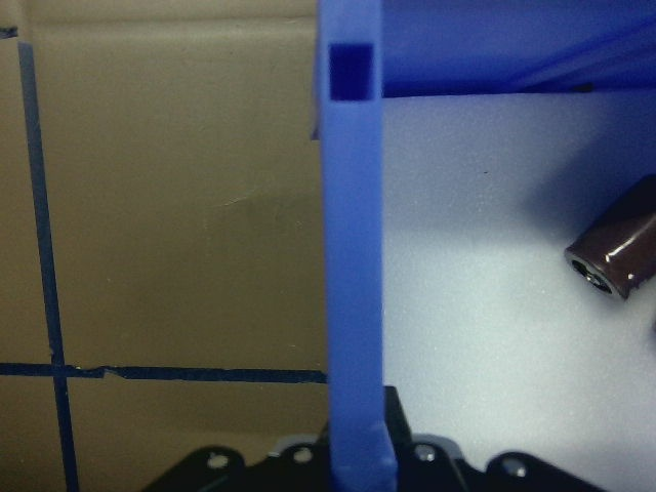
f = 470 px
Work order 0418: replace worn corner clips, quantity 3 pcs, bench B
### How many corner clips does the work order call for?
3 pcs

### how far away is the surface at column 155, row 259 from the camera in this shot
about 0.331 metres

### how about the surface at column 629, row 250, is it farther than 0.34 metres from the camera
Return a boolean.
false

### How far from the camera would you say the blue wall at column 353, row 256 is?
about 0.093 metres

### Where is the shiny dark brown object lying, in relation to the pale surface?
On top of the pale surface

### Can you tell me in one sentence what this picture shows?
A close view from above of the edge of a blue bin with a pale bottom holding a dark brown cylinder, beside a brown surface marked with dark blue tape lines, with black gripper parts at the bottom.

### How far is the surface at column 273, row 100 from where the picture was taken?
about 0.309 metres

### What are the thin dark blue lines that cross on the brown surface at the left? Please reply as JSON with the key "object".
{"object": "strips of tape"}

